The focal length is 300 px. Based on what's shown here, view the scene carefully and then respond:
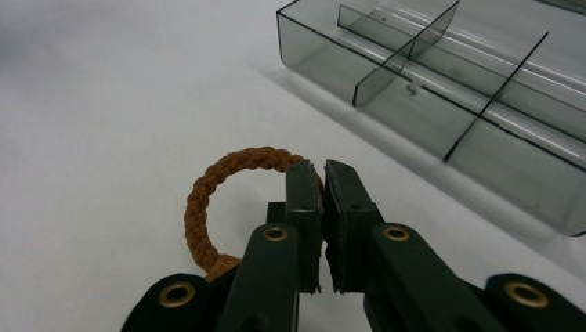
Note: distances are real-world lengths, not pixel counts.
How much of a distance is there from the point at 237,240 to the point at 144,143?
8.6 centimetres

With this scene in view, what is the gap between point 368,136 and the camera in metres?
0.175

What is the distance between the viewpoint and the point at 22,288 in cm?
13.1

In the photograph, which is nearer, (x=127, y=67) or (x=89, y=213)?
(x=89, y=213)

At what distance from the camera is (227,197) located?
0.155 metres

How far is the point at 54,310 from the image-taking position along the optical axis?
126 mm

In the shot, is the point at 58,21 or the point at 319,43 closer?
the point at 319,43

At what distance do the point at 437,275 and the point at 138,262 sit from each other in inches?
5.07

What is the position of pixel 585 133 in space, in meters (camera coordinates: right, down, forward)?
(0.150, -0.016, 0.153)

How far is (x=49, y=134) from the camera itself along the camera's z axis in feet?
0.599

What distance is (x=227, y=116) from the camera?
18.7cm

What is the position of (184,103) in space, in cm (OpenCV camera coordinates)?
(-7.0, -4.1, 19.5)

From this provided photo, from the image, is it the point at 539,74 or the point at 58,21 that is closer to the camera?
the point at 539,74

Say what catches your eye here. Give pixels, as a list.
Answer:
- brown braided cord ring (221, 187)

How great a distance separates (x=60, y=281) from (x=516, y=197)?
21.0 cm

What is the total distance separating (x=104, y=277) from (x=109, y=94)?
0.126 meters

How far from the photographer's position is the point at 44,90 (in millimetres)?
206

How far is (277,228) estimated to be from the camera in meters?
0.070
